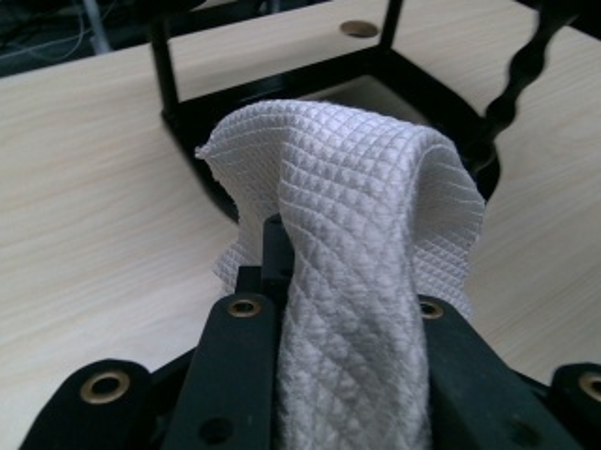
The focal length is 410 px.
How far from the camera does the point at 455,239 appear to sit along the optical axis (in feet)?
0.372

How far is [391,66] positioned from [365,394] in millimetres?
421

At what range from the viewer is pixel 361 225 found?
0.240 ft

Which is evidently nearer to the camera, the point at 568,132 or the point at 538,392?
the point at 538,392

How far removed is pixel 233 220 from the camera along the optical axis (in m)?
0.305

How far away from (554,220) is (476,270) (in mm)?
91

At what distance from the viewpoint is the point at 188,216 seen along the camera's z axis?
12.00 inches

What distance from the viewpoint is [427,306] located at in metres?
0.082

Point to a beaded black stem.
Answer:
(526, 64)

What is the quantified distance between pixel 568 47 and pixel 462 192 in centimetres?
54.1

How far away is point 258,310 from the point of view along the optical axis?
77 millimetres

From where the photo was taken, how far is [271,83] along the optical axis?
39.0 cm

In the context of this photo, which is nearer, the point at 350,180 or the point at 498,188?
the point at 350,180

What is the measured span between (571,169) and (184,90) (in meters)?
0.367

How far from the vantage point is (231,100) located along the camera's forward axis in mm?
367

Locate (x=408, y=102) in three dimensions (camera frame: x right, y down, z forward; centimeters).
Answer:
(10.7, -12.3, 41.3)

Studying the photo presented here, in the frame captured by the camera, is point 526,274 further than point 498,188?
No

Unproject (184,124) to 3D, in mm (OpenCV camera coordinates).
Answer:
(-98, -85, 339)
